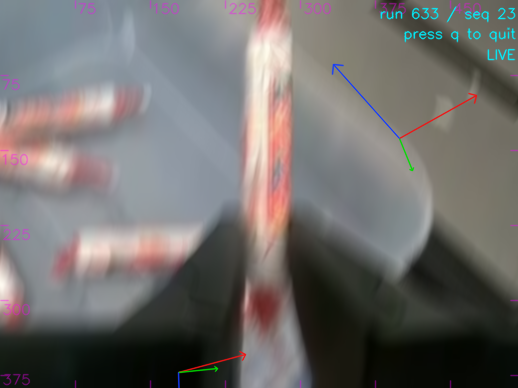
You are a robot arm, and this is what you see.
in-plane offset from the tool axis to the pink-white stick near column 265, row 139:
0 cm left, then 2 cm up
